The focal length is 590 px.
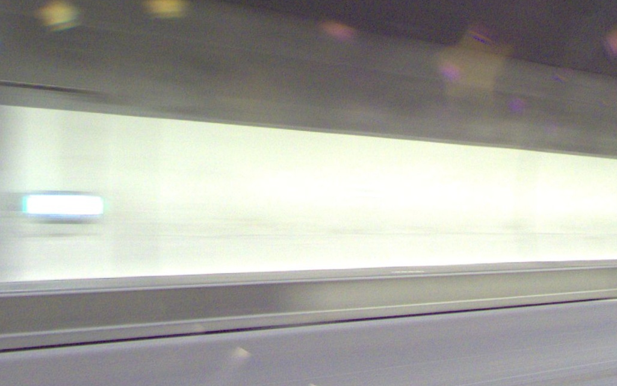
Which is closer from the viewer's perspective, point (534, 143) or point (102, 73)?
point (102, 73)

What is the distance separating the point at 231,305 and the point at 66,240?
5.66m

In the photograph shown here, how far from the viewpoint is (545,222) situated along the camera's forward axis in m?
16.0

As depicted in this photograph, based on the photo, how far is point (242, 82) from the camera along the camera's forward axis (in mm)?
12290

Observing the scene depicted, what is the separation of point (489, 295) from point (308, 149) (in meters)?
5.99

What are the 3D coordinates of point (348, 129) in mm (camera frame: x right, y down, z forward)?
(934, -1369, 13461)

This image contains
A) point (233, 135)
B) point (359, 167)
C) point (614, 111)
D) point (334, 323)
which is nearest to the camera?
point (334, 323)

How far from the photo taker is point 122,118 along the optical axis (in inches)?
467

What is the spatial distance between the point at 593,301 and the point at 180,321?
21.8 feet

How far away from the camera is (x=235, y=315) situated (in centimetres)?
719

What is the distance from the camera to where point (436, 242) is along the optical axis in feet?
47.7

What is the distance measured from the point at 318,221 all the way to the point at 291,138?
1.87 metres

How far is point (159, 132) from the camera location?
12173mm

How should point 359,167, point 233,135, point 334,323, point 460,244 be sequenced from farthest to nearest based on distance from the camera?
1. point 460,244
2. point 359,167
3. point 233,135
4. point 334,323

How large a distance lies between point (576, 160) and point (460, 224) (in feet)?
14.1

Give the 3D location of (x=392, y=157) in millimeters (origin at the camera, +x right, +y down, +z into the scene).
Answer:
(2011, -817, 14061)

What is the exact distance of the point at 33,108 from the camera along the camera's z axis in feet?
37.3

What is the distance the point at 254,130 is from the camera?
41.9 ft

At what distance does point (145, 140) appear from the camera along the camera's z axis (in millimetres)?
12140

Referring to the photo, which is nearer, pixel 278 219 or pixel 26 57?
pixel 26 57

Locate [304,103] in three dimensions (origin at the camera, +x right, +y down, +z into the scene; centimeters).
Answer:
(-4, -183, 1292)

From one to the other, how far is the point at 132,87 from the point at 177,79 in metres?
0.82

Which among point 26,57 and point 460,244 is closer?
point 26,57
